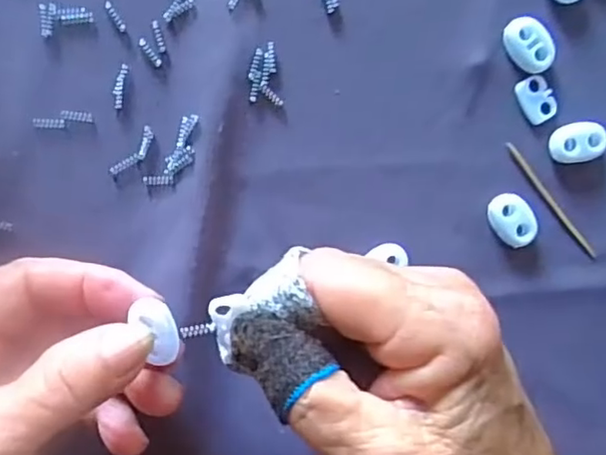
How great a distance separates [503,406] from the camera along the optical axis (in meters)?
0.17

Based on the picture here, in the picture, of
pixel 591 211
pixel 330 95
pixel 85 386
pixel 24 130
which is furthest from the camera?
pixel 591 211

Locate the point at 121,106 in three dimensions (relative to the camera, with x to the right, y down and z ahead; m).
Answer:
(-0.068, -0.045, 0.225)

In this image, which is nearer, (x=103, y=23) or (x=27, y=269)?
(x=27, y=269)

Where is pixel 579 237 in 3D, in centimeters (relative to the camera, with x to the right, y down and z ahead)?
(11.2, 0.4, 26.7)

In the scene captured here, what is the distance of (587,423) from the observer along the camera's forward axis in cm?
28.6

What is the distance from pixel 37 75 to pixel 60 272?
7.9 cm

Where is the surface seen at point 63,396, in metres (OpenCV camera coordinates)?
(-0.067, 0.048, 0.166)

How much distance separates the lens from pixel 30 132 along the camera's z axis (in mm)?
219

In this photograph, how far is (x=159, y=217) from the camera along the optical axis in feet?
0.75

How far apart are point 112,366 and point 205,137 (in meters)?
0.09

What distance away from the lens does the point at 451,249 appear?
25.6 centimetres

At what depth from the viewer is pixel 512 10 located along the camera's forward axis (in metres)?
0.25

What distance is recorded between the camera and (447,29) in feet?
0.82

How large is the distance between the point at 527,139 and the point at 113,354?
0.599 feet

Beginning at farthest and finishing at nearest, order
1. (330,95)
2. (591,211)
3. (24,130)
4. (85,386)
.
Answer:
(591,211) → (330,95) → (24,130) → (85,386)

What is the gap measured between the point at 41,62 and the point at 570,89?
206mm

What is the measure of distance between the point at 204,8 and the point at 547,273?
176 mm

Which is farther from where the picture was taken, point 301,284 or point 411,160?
point 411,160

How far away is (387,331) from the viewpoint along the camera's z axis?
0.17 m

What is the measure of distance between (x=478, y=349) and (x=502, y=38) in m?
0.14

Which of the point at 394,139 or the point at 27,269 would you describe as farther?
the point at 394,139

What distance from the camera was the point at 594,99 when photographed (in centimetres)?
26.4
